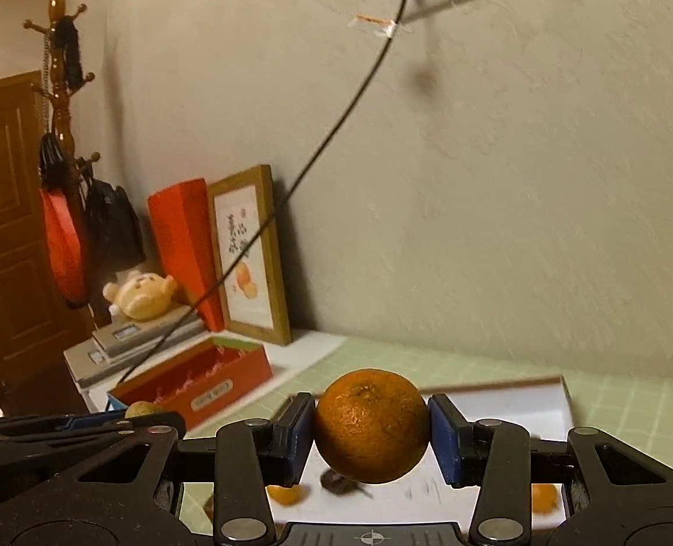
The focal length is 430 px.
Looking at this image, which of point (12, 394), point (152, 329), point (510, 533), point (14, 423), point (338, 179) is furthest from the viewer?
point (12, 394)

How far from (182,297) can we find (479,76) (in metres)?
0.89

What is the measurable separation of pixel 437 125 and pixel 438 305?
26.5 cm

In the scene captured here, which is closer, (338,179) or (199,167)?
(338,179)

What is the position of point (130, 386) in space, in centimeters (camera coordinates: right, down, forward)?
(-35.9, 19.0, 68.1)

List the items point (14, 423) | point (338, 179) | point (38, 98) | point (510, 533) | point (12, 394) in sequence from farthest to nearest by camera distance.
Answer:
1. point (38, 98)
2. point (12, 394)
3. point (338, 179)
4. point (14, 423)
5. point (510, 533)

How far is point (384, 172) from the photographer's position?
2.105 ft

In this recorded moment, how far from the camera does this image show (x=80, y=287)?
122.1 centimetres

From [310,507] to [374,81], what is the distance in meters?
0.56

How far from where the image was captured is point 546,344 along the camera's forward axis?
0.53 metres

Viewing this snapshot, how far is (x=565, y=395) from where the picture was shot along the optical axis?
381mm

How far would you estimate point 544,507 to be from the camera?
0.924 ft

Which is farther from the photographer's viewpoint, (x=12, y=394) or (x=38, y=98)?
(x=38, y=98)

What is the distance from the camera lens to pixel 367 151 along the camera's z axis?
650 mm

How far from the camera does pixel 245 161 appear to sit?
88.7 cm

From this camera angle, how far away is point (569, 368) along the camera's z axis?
1.675 ft

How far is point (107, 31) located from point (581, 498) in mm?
1860

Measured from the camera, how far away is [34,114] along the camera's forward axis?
2.32 meters

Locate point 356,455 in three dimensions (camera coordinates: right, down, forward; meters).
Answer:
(0.005, 0.051, 0.116)

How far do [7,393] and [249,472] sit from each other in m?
2.94

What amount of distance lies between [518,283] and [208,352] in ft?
1.84

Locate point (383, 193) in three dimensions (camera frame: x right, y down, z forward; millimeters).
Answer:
(70, -121, 654)

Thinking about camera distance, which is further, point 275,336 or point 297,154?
point 275,336
